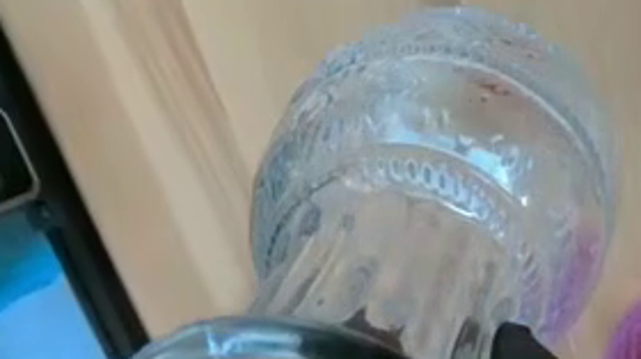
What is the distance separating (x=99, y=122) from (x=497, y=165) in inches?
9.81

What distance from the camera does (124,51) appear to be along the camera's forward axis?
0.321m

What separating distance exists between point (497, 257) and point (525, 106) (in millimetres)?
32

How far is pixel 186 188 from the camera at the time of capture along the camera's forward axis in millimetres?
330

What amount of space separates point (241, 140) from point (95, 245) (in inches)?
4.27

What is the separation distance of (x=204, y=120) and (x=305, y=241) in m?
0.207

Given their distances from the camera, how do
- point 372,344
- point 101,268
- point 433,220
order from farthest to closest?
1. point 101,268
2. point 433,220
3. point 372,344

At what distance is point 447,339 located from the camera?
0.328ft

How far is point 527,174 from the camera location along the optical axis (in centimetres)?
13.0

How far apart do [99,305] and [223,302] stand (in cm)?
7.1

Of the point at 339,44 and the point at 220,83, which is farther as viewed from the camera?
the point at 220,83

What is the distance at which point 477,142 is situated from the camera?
129 mm

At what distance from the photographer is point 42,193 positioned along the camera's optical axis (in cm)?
35.1

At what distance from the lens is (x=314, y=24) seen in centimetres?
28.2

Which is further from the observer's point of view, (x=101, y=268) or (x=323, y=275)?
(x=101, y=268)

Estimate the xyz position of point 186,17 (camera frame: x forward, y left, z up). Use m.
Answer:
(0.304, 0.052, 0.064)

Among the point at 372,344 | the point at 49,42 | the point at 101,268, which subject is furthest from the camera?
the point at 101,268

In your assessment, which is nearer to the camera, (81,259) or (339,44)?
(339,44)

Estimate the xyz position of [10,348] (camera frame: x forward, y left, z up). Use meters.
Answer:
(1.685, 0.702, -0.386)

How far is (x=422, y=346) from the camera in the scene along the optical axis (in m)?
0.096

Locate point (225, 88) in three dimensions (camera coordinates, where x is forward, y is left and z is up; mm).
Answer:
(306, 38, 36)

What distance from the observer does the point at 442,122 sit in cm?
13.0

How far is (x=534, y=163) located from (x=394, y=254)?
0.123 feet
